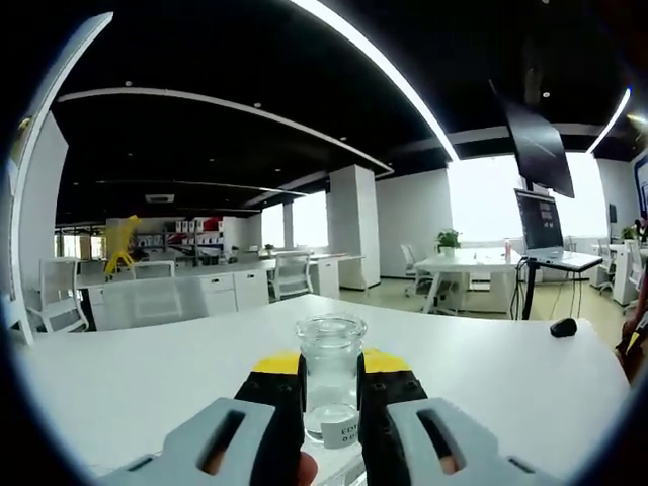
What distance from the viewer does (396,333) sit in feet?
1.748

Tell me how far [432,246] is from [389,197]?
163.7cm

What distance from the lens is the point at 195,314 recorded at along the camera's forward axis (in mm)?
690

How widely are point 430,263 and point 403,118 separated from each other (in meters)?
2.297

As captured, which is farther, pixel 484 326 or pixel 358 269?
pixel 358 269

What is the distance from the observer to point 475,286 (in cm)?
335.1

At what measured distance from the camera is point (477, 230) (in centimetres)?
371.7

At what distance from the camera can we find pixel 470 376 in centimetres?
27.8

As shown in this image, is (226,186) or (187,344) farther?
(226,186)

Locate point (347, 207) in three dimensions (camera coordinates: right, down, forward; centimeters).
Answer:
(35.0, -80.0, 433.0)

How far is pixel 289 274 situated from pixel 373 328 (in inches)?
77.88

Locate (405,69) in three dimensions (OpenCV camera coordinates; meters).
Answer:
(0.851, -2.011, 1.700)

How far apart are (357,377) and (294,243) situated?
17.924ft

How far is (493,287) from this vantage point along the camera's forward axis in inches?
83.11

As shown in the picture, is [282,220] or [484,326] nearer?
[484,326]

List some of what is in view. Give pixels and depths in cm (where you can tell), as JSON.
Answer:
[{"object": "white table", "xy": [486, 380], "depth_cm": 24.9}, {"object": "monitor stand", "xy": [529, 296]}, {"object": "small clear glass reagent bottle", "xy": [330, 346]}, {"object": "mouse", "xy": [563, 326]}]

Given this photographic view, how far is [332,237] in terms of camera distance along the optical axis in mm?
4612

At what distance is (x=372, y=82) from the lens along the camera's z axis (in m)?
2.005
